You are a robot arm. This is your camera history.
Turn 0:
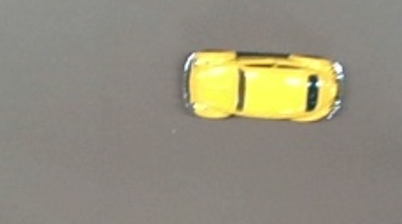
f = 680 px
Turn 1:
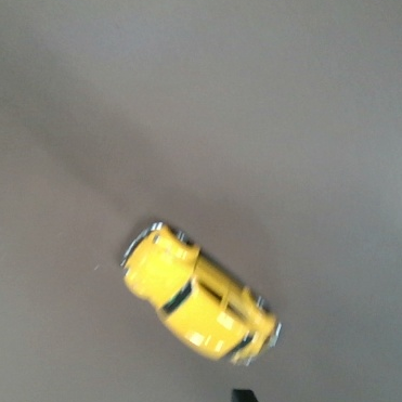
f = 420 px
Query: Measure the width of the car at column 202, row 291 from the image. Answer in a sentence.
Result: Measured across, the car at column 202, row 291 comes to 2.1 inches.
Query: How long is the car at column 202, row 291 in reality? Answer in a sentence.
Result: The physical length of the car at column 202, row 291 comes to roughly 4.4 inches.
